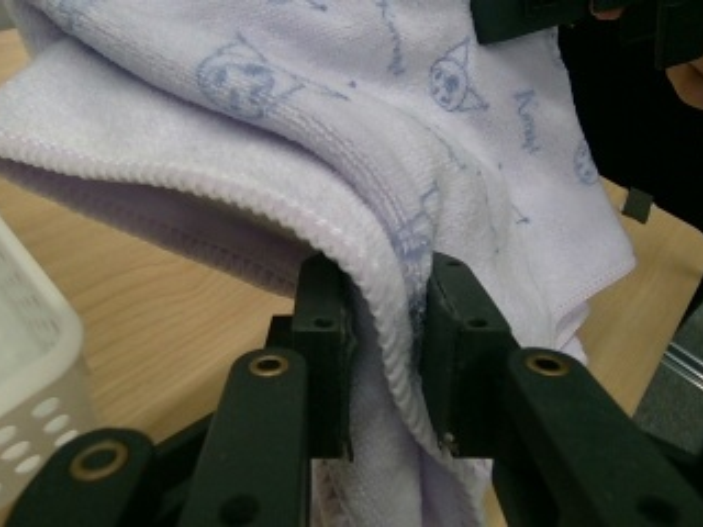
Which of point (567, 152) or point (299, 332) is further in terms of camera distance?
point (567, 152)

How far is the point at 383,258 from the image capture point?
0.084 m

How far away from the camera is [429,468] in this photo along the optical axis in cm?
9.9

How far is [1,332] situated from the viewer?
23.5 cm

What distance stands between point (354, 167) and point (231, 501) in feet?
0.189

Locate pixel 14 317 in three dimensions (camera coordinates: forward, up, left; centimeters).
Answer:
(24.0, -2.8, 17.6)

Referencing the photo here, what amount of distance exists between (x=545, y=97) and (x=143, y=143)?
0.175 m

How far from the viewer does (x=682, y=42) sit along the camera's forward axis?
0.607ft

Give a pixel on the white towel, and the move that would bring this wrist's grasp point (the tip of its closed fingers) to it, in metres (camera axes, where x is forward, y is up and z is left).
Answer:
(306, 141), offset (-0.029, 0.029, 0.013)

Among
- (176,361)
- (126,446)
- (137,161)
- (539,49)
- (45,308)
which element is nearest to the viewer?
(126,446)

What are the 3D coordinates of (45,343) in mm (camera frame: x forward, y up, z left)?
(224, -39, 149)

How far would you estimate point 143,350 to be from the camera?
24.6 cm

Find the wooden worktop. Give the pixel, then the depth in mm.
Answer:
(163,297), 269 mm

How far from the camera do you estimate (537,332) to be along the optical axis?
0.139 meters

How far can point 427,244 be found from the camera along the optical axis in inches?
3.68

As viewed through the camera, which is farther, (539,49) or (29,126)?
(539,49)

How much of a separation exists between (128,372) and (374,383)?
0.612 ft

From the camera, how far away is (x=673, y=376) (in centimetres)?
112.1
